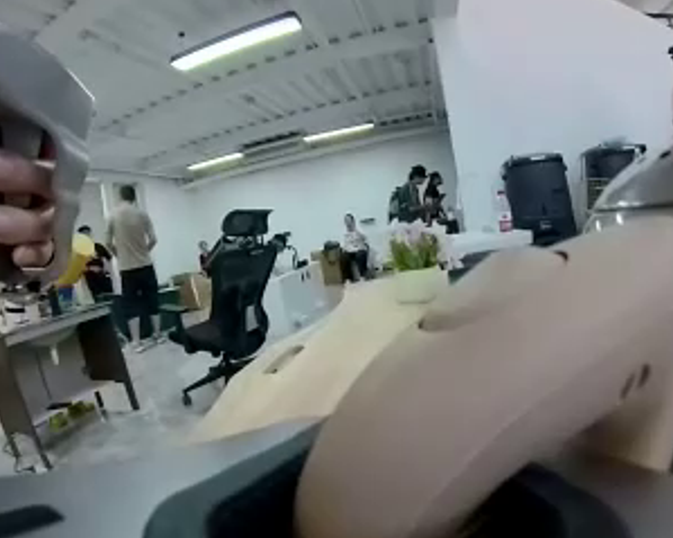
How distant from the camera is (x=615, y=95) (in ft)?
8.466

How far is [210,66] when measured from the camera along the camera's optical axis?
335.8 centimetres

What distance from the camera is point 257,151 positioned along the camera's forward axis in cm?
579.4

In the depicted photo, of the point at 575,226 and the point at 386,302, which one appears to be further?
the point at 575,226

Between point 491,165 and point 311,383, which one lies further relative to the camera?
point 491,165

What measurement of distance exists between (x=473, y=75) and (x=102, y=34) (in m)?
3.363

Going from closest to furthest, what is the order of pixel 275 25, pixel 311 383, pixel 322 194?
pixel 311 383 < pixel 275 25 < pixel 322 194

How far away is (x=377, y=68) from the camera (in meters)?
3.907

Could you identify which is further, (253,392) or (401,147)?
(401,147)

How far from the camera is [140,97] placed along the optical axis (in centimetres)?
370.5

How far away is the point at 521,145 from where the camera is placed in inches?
109.19

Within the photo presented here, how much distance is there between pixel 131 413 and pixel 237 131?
14.989ft

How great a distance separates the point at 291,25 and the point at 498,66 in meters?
1.931

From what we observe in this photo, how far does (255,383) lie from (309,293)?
399.7 cm

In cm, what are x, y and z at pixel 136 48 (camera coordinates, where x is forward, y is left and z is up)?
(270.2, 196.5, 203.7)

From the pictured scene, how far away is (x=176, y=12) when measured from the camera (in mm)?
2331

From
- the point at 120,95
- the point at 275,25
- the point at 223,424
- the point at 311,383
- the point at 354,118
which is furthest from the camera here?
the point at 354,118

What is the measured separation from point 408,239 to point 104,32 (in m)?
3.311

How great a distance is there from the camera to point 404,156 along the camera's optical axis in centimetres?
557.6

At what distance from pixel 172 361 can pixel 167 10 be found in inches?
127.59

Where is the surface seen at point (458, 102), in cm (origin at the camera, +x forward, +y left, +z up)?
(275.0, -107.5, 152.3)

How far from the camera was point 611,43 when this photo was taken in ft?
8.246

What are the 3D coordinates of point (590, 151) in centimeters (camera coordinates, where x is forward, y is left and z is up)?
(257.8, -239.4, 111.7)
